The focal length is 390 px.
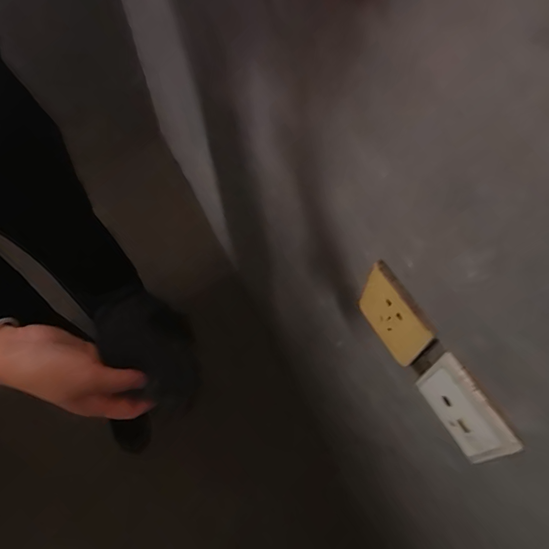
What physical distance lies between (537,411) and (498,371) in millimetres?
33

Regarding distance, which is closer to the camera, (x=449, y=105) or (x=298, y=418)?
(x=449, y=105)

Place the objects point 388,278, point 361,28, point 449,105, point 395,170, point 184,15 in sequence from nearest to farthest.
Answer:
point 449,105 → point 361,28 → point 395,170 → point 388,278 → point 184,15

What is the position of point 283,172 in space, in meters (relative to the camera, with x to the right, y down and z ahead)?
(0.012, -0.138, 0.523)

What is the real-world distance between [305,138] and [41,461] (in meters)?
1.327

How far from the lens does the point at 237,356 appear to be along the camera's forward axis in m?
1.186

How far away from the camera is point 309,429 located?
43.62 inches

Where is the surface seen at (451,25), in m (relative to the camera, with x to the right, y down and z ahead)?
(0.093, -0.131, 0.204)

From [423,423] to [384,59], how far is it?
36.6cm

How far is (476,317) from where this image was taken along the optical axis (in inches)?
10.95

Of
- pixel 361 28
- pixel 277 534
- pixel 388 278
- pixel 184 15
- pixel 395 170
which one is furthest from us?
pixel 277 534

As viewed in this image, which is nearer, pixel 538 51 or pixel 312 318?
pixel 538 51

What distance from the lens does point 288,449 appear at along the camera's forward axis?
1.090 metres

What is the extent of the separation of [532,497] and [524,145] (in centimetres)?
27.3

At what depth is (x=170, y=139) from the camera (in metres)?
1.555

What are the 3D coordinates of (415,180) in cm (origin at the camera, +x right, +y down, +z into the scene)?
(10.2, -6.8, 28.0)

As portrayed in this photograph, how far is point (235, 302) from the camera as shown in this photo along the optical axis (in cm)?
120.7

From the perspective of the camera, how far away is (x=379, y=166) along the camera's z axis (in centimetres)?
31.5

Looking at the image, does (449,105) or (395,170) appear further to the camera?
(395,170)

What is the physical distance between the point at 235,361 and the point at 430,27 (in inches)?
41.87

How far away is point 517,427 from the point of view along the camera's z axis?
28.2 centimetres

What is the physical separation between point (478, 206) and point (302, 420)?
1.000 metres

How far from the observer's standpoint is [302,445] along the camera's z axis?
42.82 inches
